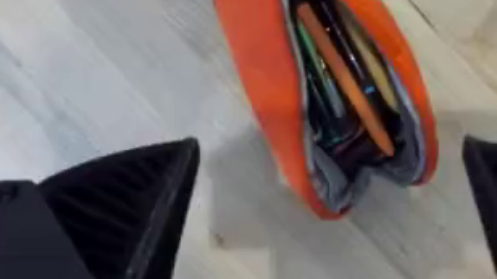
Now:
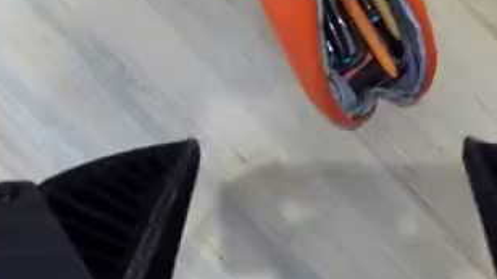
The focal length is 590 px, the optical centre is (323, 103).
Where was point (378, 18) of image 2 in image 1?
[373, 89]
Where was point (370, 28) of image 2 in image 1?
[363, 100]
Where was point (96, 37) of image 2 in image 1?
[54, 102]
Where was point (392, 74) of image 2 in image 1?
[388, 152]
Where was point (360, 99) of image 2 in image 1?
[351, 180]
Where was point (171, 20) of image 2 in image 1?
[140, 82]
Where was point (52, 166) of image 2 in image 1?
hidden
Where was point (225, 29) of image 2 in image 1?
[200, 93]
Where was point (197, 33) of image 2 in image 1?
[169, 96]
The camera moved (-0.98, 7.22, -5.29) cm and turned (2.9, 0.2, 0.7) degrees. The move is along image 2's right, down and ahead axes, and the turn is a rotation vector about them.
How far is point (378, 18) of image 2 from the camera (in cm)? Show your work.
Same point in image 1: (373, 89)
Lens distortion: small
Without the rotation = (373, 89) rotated by (-2.9, -0.2, -0.7) degrees = (371, 118)
Shift in y = 118 − 18 = 100 px
Pixels from centre = 118 − 103 = 15 px
Depth = (focal length × move down − pixels from centre × move ahead) / shift = (590 × 7.22 − 15 × (-5.29)) / 100 = (4259.8 − (-79.35)) / 100 = 4339.15 / 100 = 43.4 cm
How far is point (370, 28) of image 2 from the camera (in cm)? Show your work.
Same point in image 1: (363, 100)
Lens distortion: small
Without the rotation = (363, 100) rotated by (-2.9, -0.2, -0.7) degrees = (361, 129)
Shift in y = 129 − 28 = 101 px
Pixels from centre = 129 − 103 = 26 px
Depth = (focal length × move down − pixels from centre × move ahead) / shift = (590 × 7.22 − 26 × (-5.29)) / 101 = (4259.8 − (-137.54)) / 101 = 4397.34 / 101 = 43.5 cm
